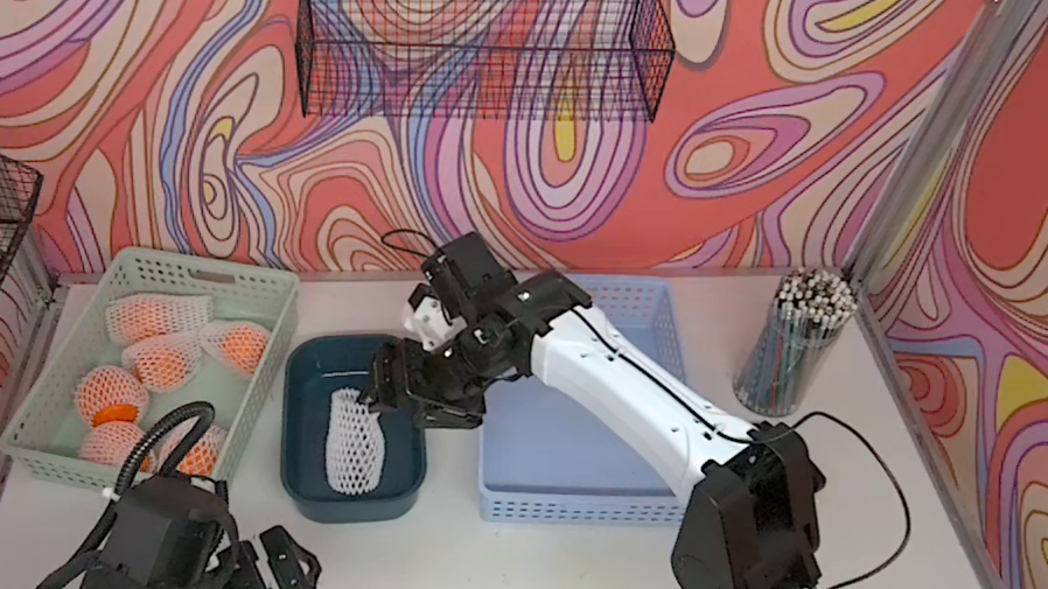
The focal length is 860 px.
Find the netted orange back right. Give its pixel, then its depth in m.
(239, 344), 1.071 m
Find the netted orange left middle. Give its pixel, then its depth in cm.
(106, 385), 101.0 cm
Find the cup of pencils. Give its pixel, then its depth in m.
(810, 307), 0.941 m
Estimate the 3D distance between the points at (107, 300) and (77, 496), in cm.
26.9
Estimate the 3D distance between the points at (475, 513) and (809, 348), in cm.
42.7
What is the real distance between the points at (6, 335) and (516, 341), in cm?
80.3
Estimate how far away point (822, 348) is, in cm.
98.1
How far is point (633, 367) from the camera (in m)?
0.647
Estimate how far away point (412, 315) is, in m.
0.895
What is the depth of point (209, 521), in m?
0.550
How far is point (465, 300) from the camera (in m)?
0.760
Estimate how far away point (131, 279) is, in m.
1.164
